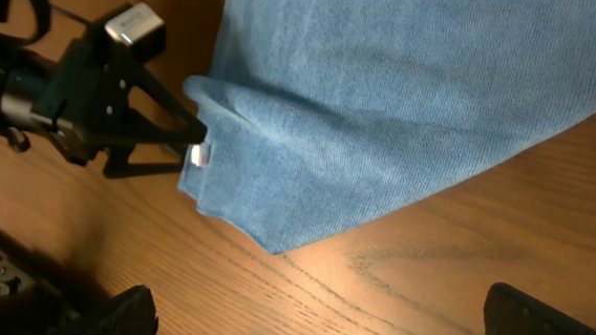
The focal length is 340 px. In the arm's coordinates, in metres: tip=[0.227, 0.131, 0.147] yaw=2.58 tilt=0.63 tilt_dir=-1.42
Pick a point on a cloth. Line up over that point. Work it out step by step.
Cloth: at (370, 97)
Spot straight below the gripper: (412, 242)
Gap right in the picture ~ -0.028 m
Gap up in the picture ~ 0.105 m
Picture right, in the arm's axes = (cos(yaw), sin(yaw)) = (cos(2.58), sin(2.58)) = (-0.846, 0.533)
Picture up, in the arm's axes = (-sin(yaw), cos(yaw)) = (-0.533, -0.846)
Move = gap right * picture right + gap up * picture up = -0.028 * (-0.846, 0.533) + 0.105 * (-0.533, -0.846) = (-0.032, -0.104) m
Goal = tip + move = (0.227, 0.131) + (-0.032, -0.104) = (0.195, 0.027) m
Length of the move = sqrt((-0.032)**2 + (-0.104)**2) = 0.109 m
Lined up before the move (within 0.02 m)? 0.109 >= 0.02, so no
